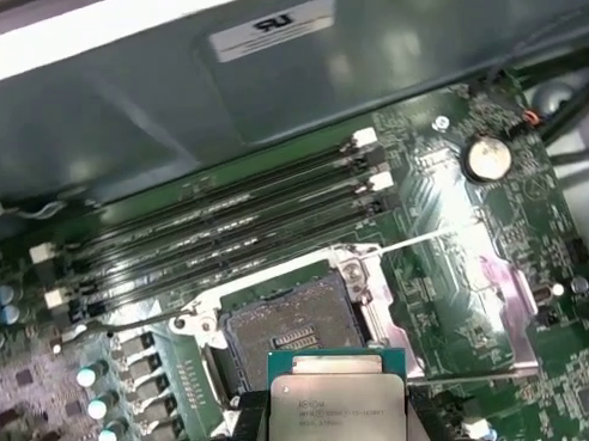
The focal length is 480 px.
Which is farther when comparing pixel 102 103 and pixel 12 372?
pixel 12 372

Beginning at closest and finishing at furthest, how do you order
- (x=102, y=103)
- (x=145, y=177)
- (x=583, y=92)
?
(x=102, y=103) < (x=145, y=177) < (x=583, y=92)

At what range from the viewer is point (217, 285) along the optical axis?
8.62 inches

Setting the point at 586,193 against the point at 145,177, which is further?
the point at 586,193

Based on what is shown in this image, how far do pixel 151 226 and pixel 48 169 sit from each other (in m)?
0.066

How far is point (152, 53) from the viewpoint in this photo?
0.341 ft

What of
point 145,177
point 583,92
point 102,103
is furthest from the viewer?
point 583,92

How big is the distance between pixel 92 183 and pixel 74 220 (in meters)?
0.036

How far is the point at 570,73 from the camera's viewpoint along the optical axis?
24.1 centimetres

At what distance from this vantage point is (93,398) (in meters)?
0.216

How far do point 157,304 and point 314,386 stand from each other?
0.099 metres

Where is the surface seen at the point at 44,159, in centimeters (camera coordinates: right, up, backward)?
(-7.7, 1.9, -14.9)

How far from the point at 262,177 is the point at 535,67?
152 millimetres

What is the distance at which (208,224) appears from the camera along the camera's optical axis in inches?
8.62

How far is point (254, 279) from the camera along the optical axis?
21.9 centimetres

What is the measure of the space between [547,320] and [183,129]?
179mm

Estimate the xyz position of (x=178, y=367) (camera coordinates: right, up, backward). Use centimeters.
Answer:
(-5.3, -6.7, -21.8)

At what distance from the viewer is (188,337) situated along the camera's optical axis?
218mm

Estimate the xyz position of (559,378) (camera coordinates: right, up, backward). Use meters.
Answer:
(0.125, -0.074, -0.217)

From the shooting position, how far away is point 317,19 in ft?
0.382

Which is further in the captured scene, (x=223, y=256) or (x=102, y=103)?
(x=223, y=256)

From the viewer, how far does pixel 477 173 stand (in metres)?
0.217

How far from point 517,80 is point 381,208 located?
9.2 centimetres
